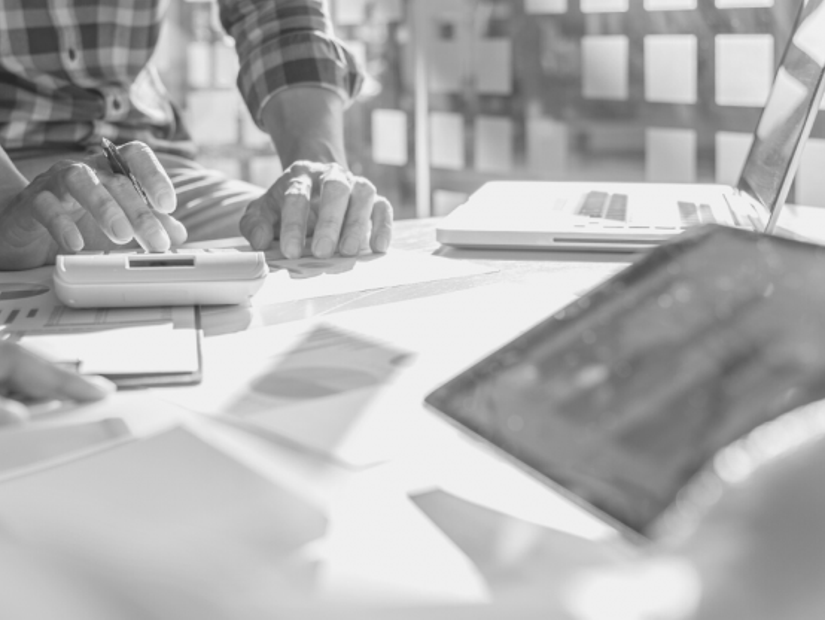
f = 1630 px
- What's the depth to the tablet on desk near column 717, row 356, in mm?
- Looks like 633 millimetres.
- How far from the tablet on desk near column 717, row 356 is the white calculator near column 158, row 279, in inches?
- Around 16.2 inches.
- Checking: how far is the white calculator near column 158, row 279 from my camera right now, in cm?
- That's 94.7 centimetres.
